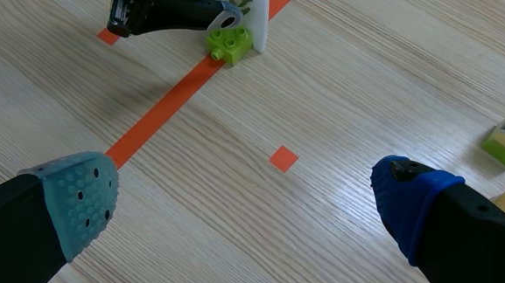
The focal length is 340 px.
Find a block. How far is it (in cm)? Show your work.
Position in the image: (229, 44)
Edges: (209, 50), (252, 43)
Apparent span = √((252 - 209)² + (50 - 43)²) = 44 px
True span ≈ 4.4 cm
Depth = focal length × true span / apparent span = 340 × 4.4 / 44 = 34.0 cm
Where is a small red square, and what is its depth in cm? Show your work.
Position in the image: (284, 158)
Edges: (276, 167), (290, 150)
Apparent span = √((290 - 276)² + (167 - 150)²) = 22 px
True span ≈ 2.1 cm
Depth = focal length × true span / apparent span = 340 × 2.1 / 22 = 32.5 cm
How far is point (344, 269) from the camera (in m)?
0.285
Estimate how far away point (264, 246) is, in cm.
28.6
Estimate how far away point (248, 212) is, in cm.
29.6
